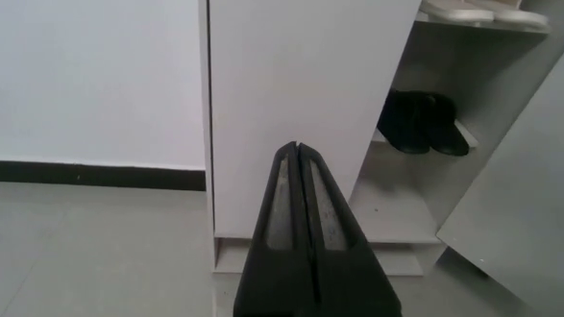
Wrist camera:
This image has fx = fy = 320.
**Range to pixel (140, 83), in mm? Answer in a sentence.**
Pixel (140, 83) lies at roughly 718 millimetres from the camera.

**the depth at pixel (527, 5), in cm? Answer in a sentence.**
Seen from the camera, pixel (527, 5) lies at a depth of 54.0 centimetres.

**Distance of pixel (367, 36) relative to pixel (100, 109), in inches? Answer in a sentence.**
The estimated distance from pixel (367, 36) to pixel (100, 109) is 25.9 inches.

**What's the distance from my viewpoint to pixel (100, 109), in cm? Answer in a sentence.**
The distance between the lens and pixel (100, 109) is 75.4 centimetres.

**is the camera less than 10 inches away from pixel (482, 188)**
No

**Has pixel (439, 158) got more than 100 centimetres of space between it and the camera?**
No

